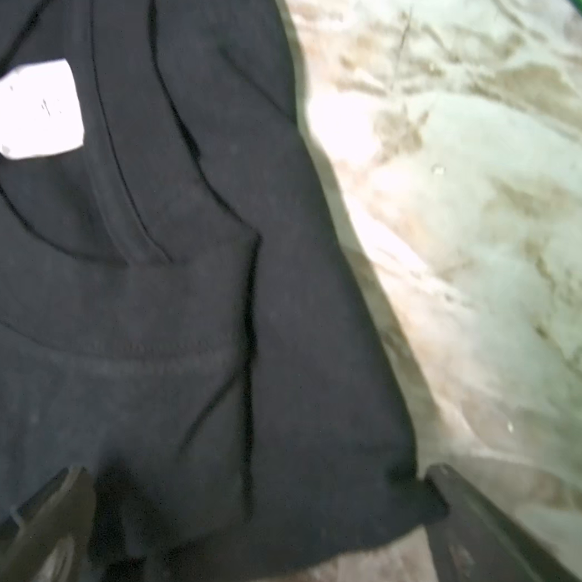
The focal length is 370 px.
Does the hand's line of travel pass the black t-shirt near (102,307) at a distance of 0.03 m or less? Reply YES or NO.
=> NO
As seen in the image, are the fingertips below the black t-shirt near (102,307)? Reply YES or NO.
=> YES.
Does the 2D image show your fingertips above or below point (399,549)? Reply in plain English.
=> The fingertips appear above point (399,549) in the 2D image.
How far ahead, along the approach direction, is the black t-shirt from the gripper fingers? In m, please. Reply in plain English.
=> Around 0.030 m forward.
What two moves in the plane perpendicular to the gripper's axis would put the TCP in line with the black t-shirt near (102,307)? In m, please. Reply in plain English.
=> You'd move 0.047 m left and 0.031 m up.
